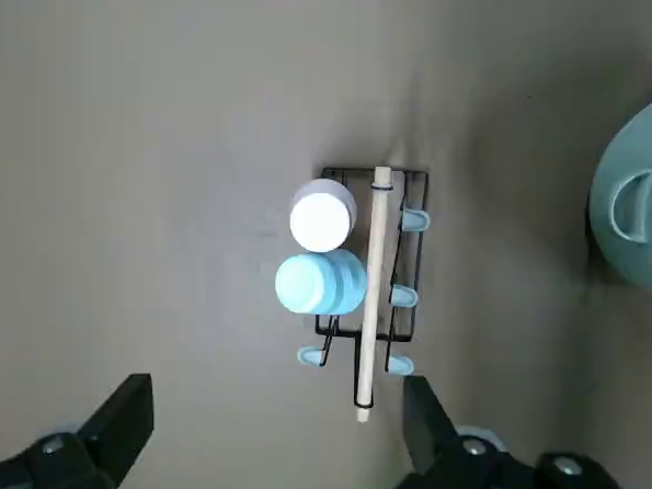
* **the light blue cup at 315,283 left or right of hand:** Right
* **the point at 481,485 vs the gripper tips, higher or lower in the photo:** Lower
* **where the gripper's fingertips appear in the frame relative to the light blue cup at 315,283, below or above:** Below
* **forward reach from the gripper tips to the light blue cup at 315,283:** 25.0 centimetres
